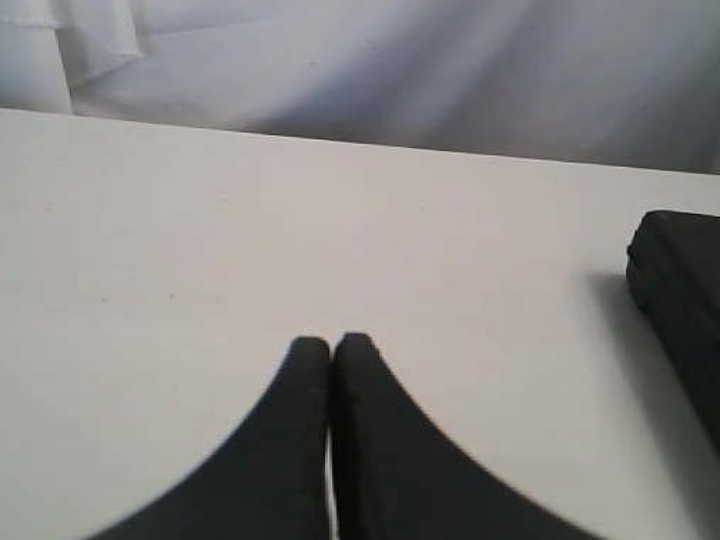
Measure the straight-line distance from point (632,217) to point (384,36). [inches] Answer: 13.9 inches
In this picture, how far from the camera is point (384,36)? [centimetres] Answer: 79.3 centimetres
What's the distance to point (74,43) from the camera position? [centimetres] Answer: 78.8 centimetres
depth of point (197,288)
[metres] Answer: 0.463 metres
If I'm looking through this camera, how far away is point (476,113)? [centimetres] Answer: 86.7 centimetres
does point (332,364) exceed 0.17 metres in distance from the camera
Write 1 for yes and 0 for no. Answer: 0
